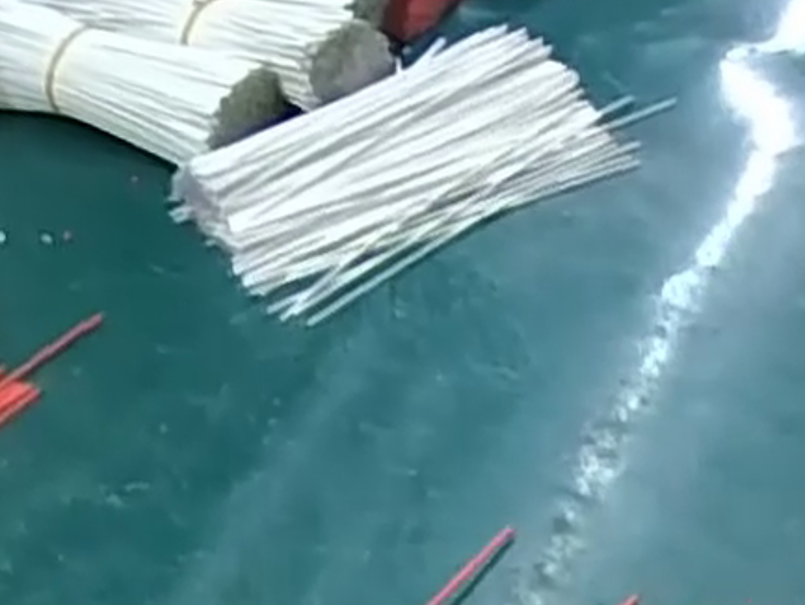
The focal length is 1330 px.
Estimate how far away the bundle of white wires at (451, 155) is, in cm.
46.1
